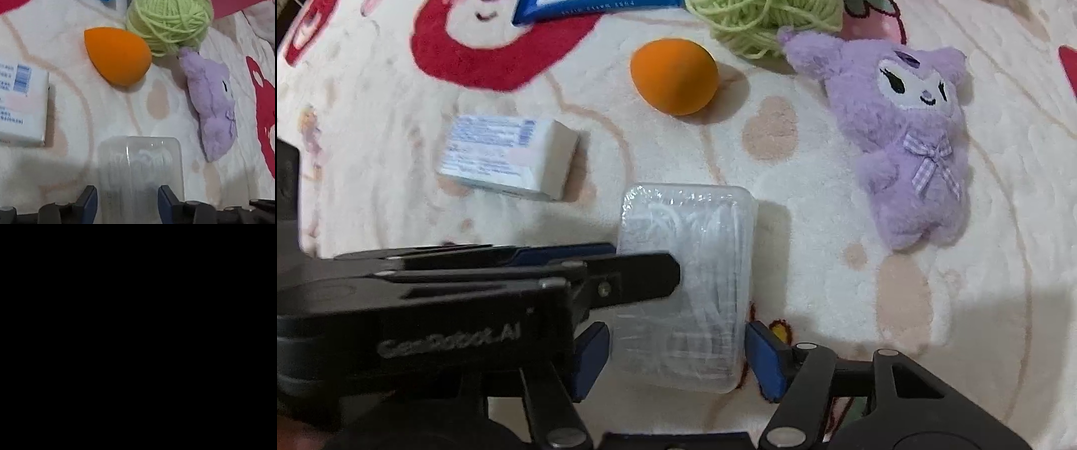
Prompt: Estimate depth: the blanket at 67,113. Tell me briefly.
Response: The camera is separated from the blanket at 67,113 by 16.0 centimetres.

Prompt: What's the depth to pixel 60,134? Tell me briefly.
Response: The distance between the lens and pixel 60,134 is 15.2 centimetres.

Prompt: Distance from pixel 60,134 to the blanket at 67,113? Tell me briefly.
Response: The vector from the blanket at 67,113 to pixel 60,134 has a length of 1.5 centimetres.

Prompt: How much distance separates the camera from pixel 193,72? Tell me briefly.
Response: The estimated depth of pixel 193,72 from the camera is 21.8 centimetres.

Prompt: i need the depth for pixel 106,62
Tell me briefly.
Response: Pixel 106,62 sits 17.6 centimetres from the camera.

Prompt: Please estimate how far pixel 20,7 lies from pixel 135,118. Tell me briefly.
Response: The vector from pixel 20,7 to pixel 135,118 has a length of 12.1 centimetres.

